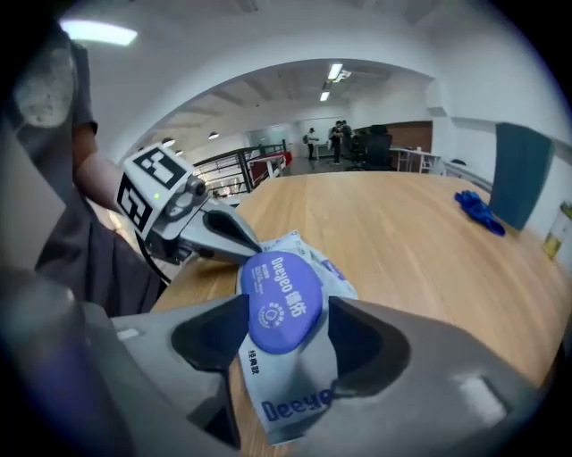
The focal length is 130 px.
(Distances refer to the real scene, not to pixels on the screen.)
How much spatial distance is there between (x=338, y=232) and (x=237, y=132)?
634.4 cm

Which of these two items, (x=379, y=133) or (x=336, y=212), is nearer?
(x=336, y=212)

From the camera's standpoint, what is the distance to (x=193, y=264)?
0.204m

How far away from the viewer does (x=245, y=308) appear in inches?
3.51

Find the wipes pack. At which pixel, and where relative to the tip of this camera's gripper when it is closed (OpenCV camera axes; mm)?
(284, 303), offset (4, 10, -1)

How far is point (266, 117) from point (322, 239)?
6233 mm

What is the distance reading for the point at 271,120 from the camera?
4.537 meters

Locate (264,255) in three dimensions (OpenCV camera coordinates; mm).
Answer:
(-29, 32, 156)

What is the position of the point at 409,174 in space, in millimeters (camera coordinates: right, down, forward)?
(568, -257, 478)

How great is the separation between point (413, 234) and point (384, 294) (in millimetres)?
144

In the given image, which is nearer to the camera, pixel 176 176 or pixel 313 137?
pixel 176 176

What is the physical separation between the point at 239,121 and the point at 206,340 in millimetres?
6477

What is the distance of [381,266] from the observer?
15.3cm

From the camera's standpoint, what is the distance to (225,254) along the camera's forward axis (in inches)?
6.16

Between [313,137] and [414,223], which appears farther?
[313,137]

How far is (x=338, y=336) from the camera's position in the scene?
0.224 ft

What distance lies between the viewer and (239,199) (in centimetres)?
217.4

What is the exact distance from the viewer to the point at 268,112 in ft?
14.127
